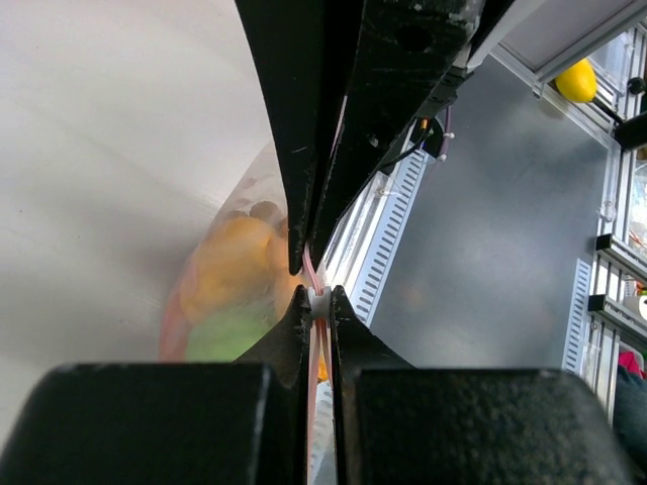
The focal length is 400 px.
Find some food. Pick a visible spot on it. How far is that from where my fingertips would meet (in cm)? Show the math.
Where the fingertips would meet: at (322, 292), depth ≈ 14.9 cm
Food: at (576, 83), depth ≈ 74.3 cm
Ahead = object depth - fingertip depth = 74.3 - 14.9 = 59.4 cm
Right of the fingertips ≈ 47.6 cm
Down from the fingertips ≈ -32.6 cm
Distance = sqrt(ahead^2 + right^2 + down^2) = sqrt(59.4^2 + 47.6^2 + (-32.6)^2) = 82.8 cm
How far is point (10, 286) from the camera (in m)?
0.363
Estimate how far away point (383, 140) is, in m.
0.120
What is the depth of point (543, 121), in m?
0.743
